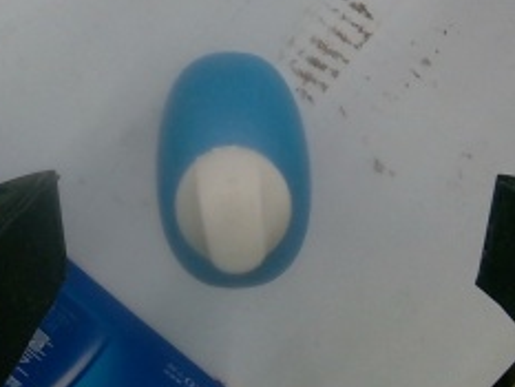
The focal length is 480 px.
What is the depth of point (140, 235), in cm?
32.8
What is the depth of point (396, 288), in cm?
32.8
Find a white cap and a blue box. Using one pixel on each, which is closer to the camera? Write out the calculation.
White cap: pixel (230, 197), depth ≈ 12.7 cm
Blue box: pixel (100, 372), depth ≈ 25.4 cm
Compare the depths: 12.7 < 25.4
Closer to the camera: white cap
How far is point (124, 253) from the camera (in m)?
0.329
